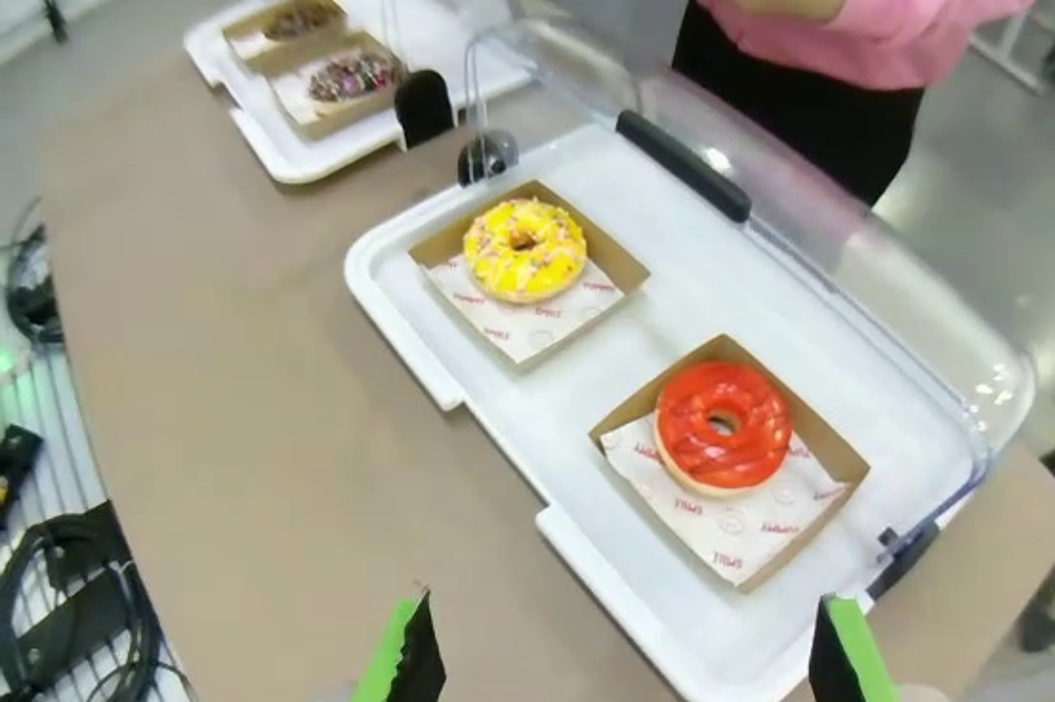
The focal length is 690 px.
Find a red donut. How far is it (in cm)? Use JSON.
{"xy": [722, 416], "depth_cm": 45.8}
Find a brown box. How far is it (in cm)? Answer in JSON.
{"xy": [277, 54], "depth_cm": 66.6}
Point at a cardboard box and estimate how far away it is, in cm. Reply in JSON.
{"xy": [434, 250], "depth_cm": 52.4}
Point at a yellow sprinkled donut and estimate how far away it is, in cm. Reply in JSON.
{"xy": [523, 247], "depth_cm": 53.4}
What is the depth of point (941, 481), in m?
0.47
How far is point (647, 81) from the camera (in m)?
0.39
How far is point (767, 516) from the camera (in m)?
0.45
